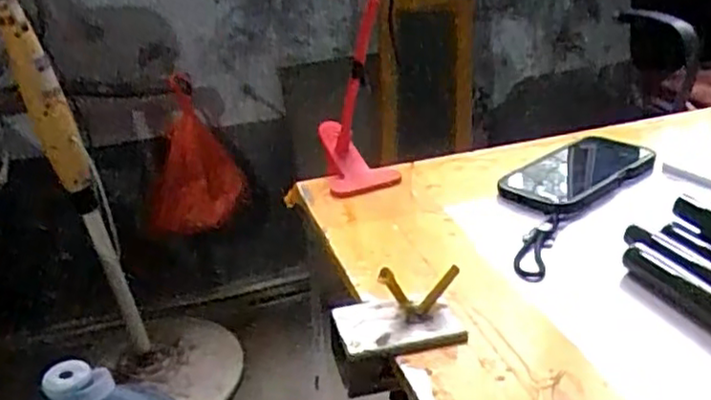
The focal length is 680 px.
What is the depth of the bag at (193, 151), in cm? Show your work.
Edges: (185, 73), (159, 233)
Actual size ≈ 38.9 cm
Apparent size = √((185 − 159)² + (233 − 73)²) = 162 px
Distance from the camera = focal length × actual size ÷ apparent size = 680 × 38.9 ÷ 162 = 163.3 cm
